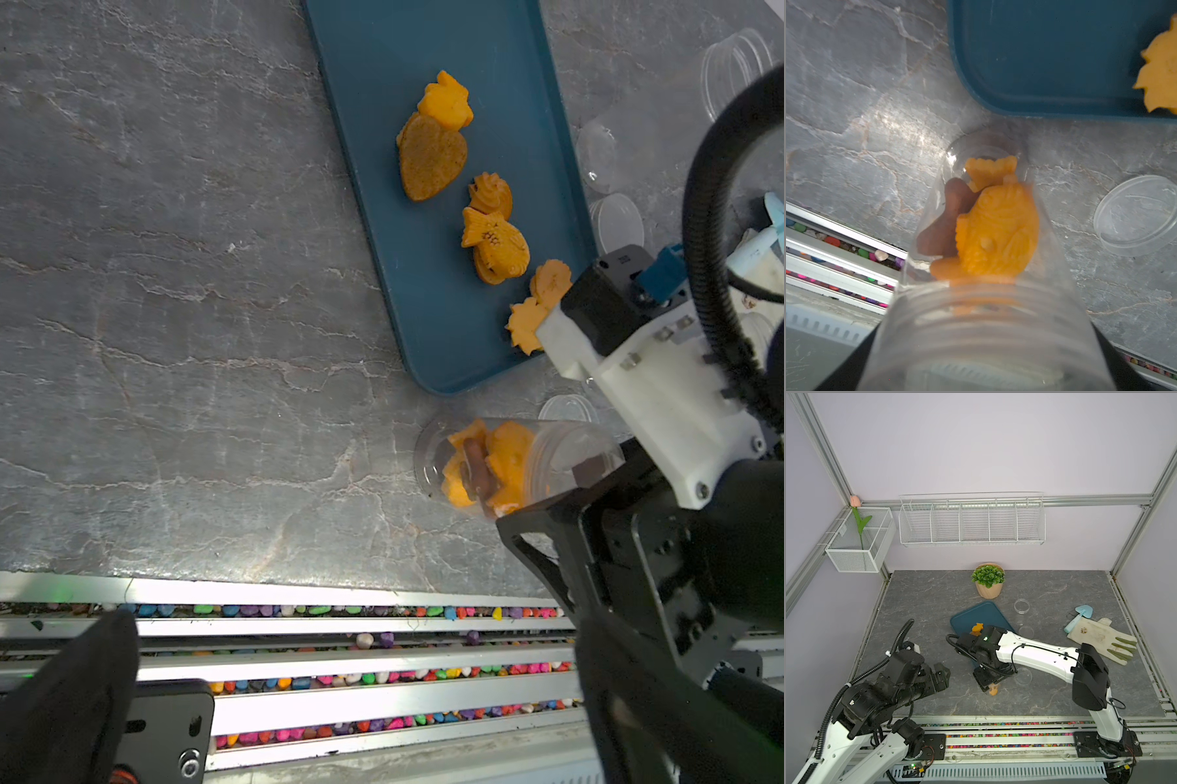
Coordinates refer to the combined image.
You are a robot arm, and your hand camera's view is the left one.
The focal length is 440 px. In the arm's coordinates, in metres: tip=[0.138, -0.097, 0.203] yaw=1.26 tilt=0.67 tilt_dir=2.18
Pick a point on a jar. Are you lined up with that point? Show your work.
Jar: pixel (514, 467)
Spot straight below the gripper: (210, 492)
Gap right in the image ≈ 0.152 m
Gap up in the image ≈ 0.014 m
Image right, in the arm's axes = (cos(yaw), sin(yaw)) = (cos(1.26), sin(1.26)) = (0.306, 0.952)
Image up, in the arm's axes = (-sin(yaw), cos(yaw)) = (-0.952, 0.306)
Move = gap right × image right + gap up × image up = 0.152 × (0.306, 0.952) + 0.014 × (-0.952, 0.306) = (0.033, 0.149) m
Target = tip + move = (0.138, -0.097) + (0.033, 0.149) = (0.171, 0.052) m
Length of the move = √(0.033² + 0.149²) = 0.153 m
Lined up (within 0.02 m)? 0.153 ≥ 0.02, so no
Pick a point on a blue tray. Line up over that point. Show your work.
Blue tray: pixel (391, 203)
Spot straight below the gripper: (210, 492)
Gap right in the image ≈ 0.123 m
Gap up in the image ≈ 0.184 m
Image right, in the arm's axes = (cos(yaw), sin(yaw)) = (cos(1.26), sin(1.26)) = (0.306, 0.952)
Image up, in the arm's axes = (-sin(yaw), cos(yaw)) = (-0.952, 0.306)
Move = gap right × image right + gap up × image up = 0.123 × (0.306, 0.952) + 0.184 × (-0.952, 0.306) = (-0.138, 0.173) m
Target = tip + move = (0.138, -0.097) + (-0.138, 0.173) = (0.000, 0.076) m
Length of the move = √((-0.138)² + 0.173²) = 0.221 m
Lined up before the move (within 0.02 m)? 0.221 ≥ 0.02, so no
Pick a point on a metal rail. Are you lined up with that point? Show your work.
Metal rail: pixel (325, 628)
Spot straight below the gripper: (210, 492)
Gap right in the image ≈ 0.077 m
Gap up in the image ≈ -0.093 m
Image right, in the arm's axes = (cos(yaw), sin(yaw)) = (cos(1.26), sin(1.26)) = (0.306, 0.952)
Image up, in the arm's axes = (-sin(yaw), cos(yaw)) = (-0.952, 0.306)
Move = gap right × image right + gap up × image up = 0.077 × (0.306, 0.952) + (-0.093) × (-0.952, 0.306) = (0.112, 0.045) m
Target = tip + move = (0.138, -0.097) + (0.112, 0.045) = (0.250, -0.052) m
Length of the move = √(0.112² + 0.045²) = 0.121 m
Lined up (within 0.02 m)? 0.121 ≥ 0.02, so no
